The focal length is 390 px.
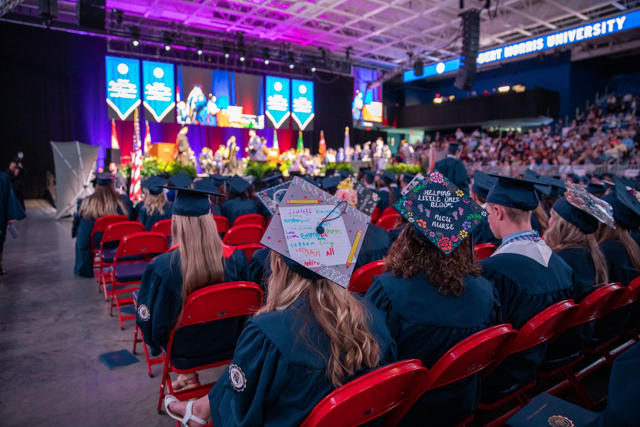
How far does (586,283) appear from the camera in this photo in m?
2.30

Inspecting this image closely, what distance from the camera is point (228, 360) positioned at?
218cm

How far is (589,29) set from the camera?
35.1ft

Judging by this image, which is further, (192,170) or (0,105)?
(0,105)

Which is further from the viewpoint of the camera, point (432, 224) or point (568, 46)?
point (568, 46)

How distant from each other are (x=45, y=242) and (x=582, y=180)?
9972mm

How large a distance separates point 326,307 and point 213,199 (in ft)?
16.7

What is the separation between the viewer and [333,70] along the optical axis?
61.2ft

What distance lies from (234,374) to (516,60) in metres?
21.5

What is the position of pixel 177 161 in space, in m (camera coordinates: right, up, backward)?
(-4.64, 1.69, -12.78)

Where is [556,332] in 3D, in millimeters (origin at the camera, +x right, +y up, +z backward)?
(1129, -569, -1875)

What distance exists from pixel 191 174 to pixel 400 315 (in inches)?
359

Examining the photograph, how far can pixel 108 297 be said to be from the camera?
4.21 m

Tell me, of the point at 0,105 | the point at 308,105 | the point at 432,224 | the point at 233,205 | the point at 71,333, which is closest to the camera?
the point at 432,224

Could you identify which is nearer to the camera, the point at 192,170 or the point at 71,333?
the point at 71,333

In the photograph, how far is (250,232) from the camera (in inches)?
157

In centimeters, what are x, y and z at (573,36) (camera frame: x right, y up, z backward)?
(709, 496, -1096)

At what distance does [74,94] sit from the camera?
14.1 metres

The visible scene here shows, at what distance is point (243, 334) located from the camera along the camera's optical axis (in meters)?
1.16

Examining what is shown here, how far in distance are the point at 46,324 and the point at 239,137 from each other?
51.5 ft

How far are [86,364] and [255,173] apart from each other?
7758 mm

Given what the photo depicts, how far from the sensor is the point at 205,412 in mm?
1581

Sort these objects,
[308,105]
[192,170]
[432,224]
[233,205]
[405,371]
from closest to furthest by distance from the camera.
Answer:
[405,371], [432,224], [233,205], [192,170], [308,105]
